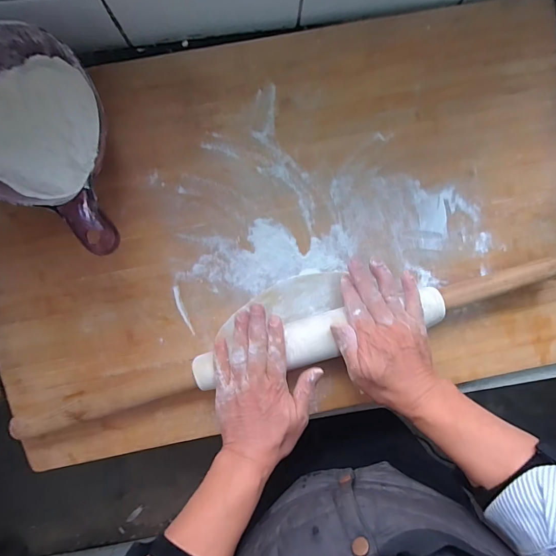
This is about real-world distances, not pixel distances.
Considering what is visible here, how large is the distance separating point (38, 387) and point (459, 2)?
2.301 feet

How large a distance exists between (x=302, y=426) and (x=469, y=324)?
10.46 inches

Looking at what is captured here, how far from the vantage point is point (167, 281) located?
476mm

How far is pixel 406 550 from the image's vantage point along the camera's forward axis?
26.6cm

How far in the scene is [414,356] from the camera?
40.3 centimetres

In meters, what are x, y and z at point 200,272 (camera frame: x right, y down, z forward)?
(-0.097, -0.004, 0.475)

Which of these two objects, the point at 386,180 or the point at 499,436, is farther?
the point at 386,180

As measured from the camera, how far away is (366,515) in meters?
0.307

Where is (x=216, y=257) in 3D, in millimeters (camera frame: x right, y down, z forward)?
(-77, -23, 477)

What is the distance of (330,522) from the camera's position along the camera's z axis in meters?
0.305

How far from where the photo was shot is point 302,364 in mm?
436

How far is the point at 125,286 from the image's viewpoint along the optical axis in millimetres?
473

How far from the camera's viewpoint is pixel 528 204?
1.579 feet

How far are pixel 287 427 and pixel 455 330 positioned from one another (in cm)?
26.6

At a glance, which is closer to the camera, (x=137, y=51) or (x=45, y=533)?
(x=137, y=51)

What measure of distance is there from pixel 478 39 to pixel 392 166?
18.1cm

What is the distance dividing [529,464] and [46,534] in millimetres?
1537

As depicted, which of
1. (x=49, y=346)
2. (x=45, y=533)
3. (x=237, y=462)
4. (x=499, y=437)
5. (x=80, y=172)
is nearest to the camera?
(x=499, y=437)

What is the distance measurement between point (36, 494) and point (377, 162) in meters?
1.494

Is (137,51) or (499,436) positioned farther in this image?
(137,51)

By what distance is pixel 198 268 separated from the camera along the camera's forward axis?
18.70 inches

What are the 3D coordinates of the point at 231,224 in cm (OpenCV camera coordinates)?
(-5.7, -6.4, 47.5)

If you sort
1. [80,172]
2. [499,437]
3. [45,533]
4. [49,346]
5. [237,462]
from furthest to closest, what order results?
[45,533], [49,346], [80,172], [237,462], [499,437]
